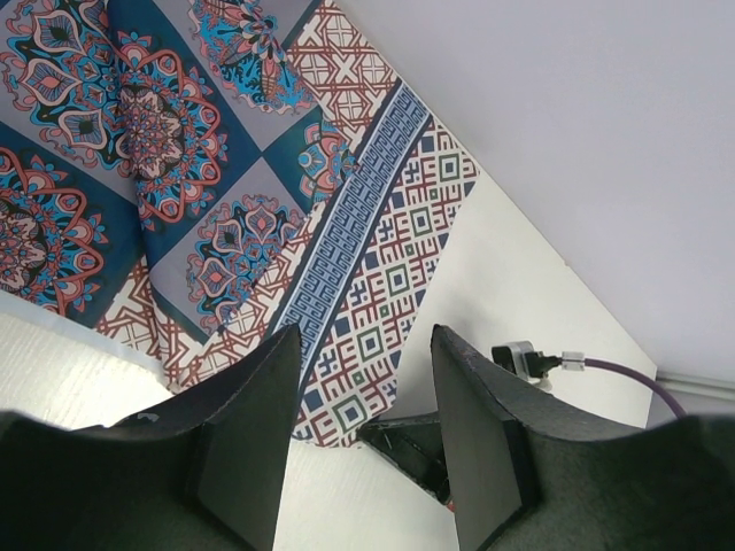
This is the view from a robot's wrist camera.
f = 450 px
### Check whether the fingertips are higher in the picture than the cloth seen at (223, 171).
No.

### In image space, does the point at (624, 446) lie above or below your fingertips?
Below.

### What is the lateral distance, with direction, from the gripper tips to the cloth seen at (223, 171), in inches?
3.7 inches to the left.

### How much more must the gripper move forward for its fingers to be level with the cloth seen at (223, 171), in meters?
0.159 meters.

